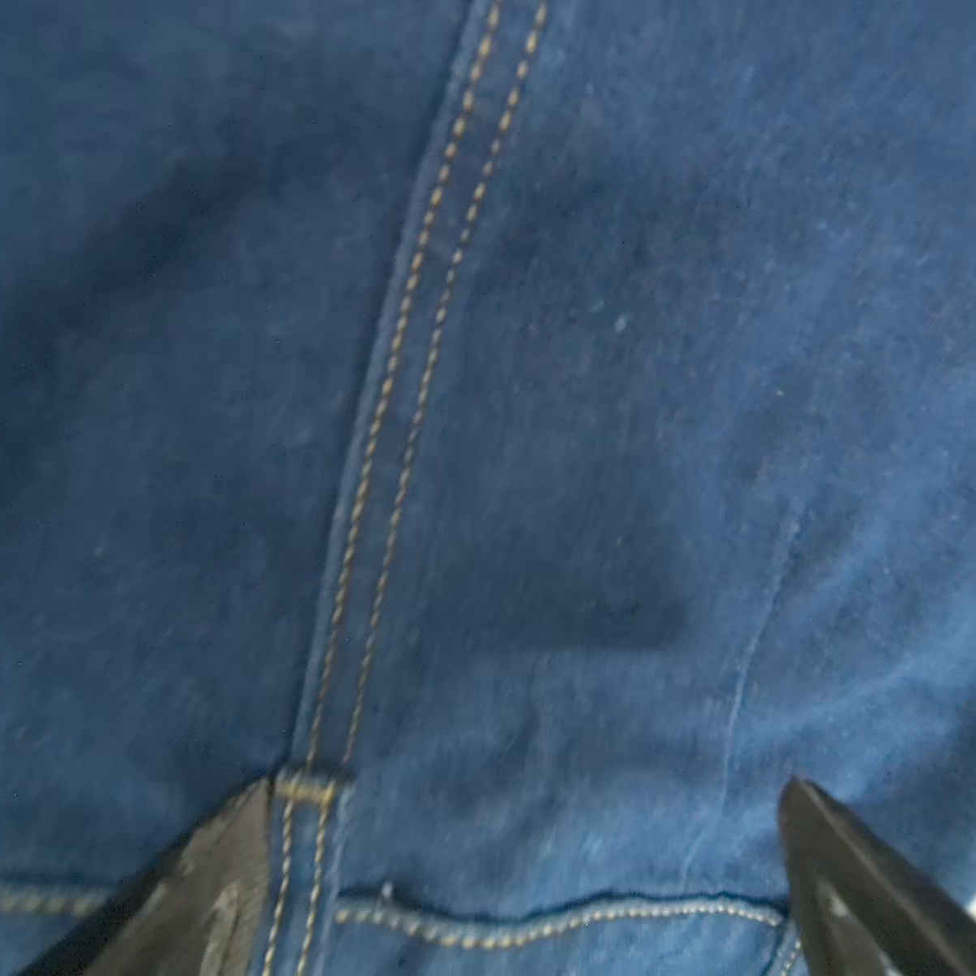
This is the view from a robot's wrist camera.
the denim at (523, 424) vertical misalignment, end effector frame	up by 0.05 meters
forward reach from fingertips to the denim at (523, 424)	0.03 meters
